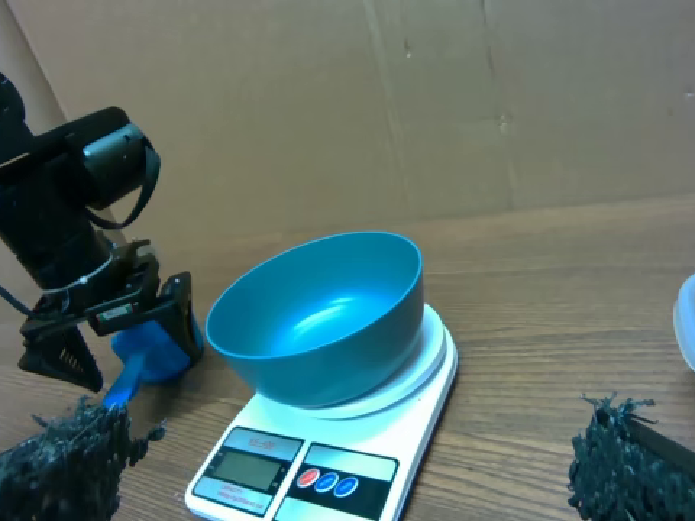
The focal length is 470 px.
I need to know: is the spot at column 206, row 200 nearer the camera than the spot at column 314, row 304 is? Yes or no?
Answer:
no
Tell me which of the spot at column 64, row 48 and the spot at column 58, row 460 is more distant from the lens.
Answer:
the spot at column 64, row 48
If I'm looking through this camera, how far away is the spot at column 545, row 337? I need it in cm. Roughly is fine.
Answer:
38 cm
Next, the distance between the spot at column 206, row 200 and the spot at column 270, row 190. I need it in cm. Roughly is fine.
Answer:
15 cm
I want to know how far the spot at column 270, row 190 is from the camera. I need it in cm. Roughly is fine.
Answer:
78 cm
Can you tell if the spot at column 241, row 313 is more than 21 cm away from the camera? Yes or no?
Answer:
yes
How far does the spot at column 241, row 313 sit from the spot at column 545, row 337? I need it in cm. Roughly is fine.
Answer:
25 cm
